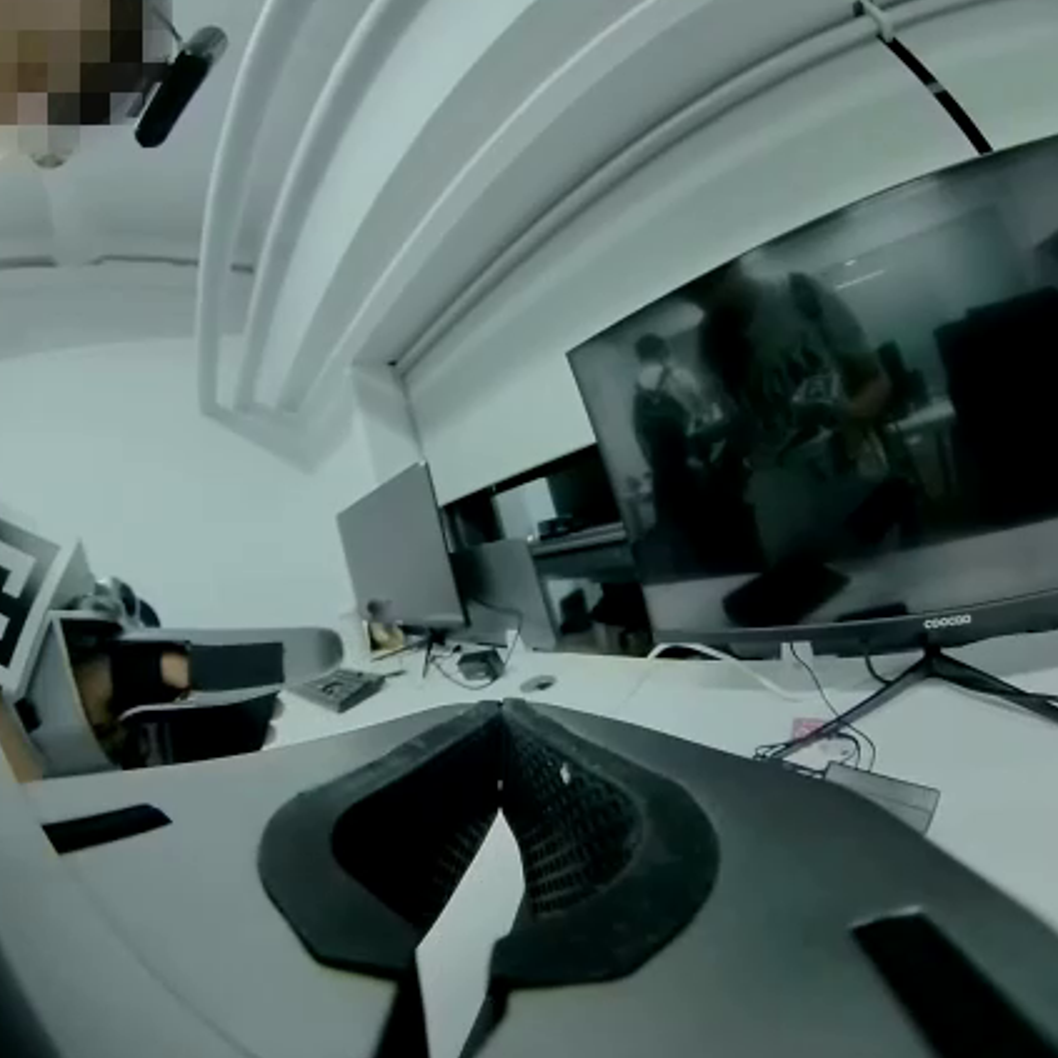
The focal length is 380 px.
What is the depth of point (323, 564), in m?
1.85
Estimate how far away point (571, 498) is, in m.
1.11
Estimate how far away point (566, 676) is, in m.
0.62
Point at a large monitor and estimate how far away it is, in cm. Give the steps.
Location: (396, 551)
Endpoints: (380, 485), (415, 626)
Size in the image = sqrt((415 - 380)^2 + (626 - 485)^2) = 145 px
Actual size ≈ 36.4 cm
Depth = focal length * actual size / size in the image = 380 * 36.4 / 145 = 95.4 cm
